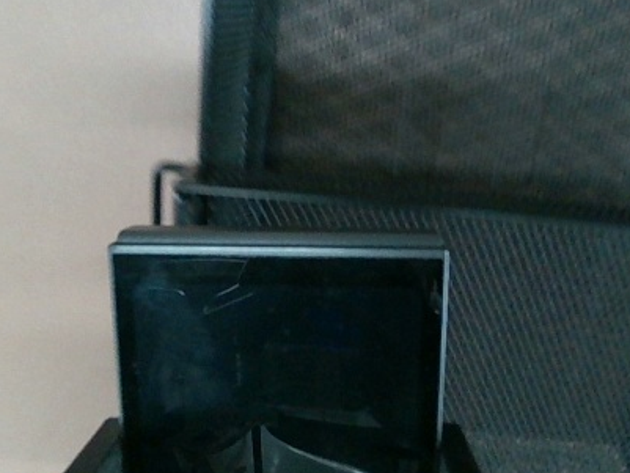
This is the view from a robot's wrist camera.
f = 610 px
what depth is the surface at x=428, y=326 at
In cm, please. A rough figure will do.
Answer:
Approximately 13 cm.
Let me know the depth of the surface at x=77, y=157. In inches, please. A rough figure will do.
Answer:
Approximately 13 in.
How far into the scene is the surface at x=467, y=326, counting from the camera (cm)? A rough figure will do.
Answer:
Approximately 35 cm.
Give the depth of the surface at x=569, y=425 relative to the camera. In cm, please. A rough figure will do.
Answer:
Approximately 37 cm.
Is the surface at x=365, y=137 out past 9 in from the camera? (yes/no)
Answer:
Yes.
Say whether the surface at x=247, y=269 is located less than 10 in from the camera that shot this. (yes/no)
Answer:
Yes.
